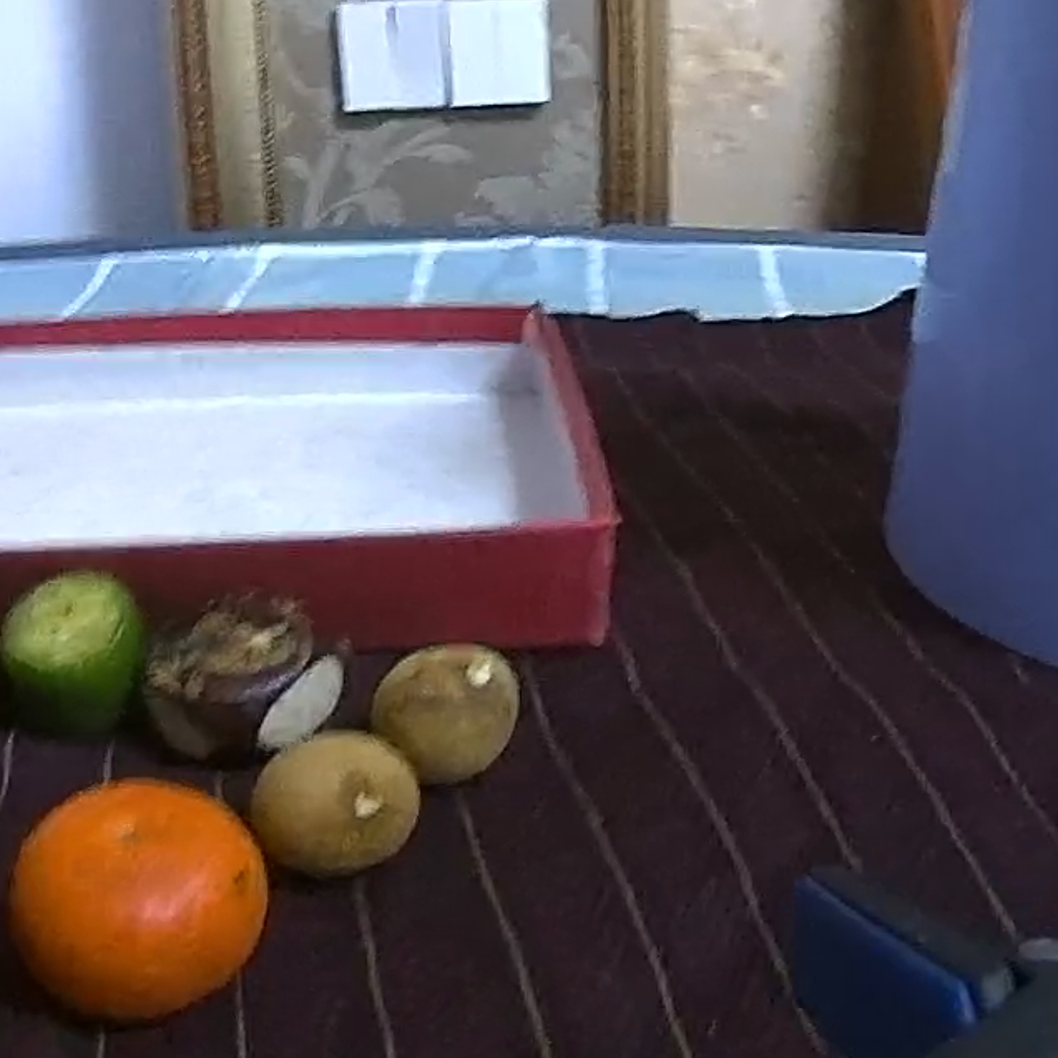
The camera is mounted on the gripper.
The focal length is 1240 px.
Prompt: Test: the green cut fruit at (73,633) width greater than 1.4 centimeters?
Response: yes

